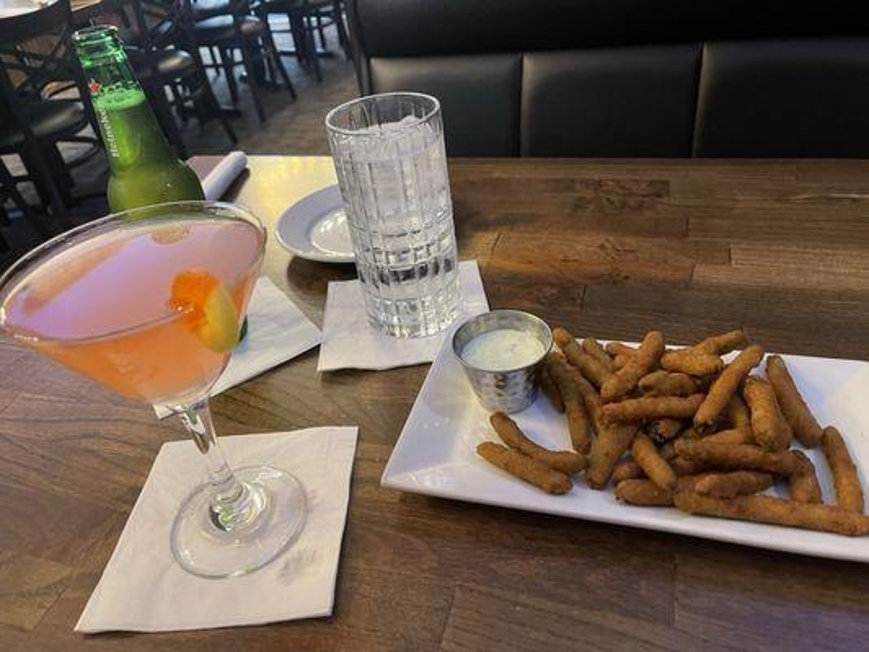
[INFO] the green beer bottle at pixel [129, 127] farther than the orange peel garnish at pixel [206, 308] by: 14.4 cm
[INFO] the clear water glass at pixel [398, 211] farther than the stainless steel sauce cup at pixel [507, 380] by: 8.0 cm
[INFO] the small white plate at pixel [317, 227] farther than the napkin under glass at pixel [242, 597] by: 25.9 cm
